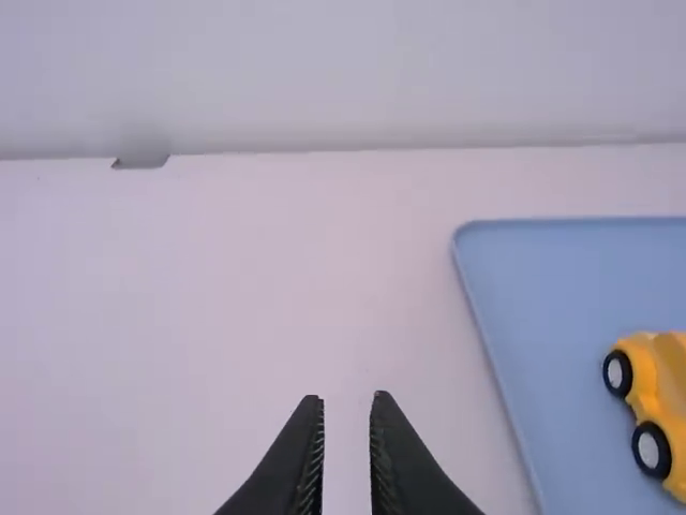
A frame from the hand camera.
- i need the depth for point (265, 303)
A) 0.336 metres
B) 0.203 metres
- A
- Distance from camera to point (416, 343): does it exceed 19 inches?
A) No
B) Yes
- A
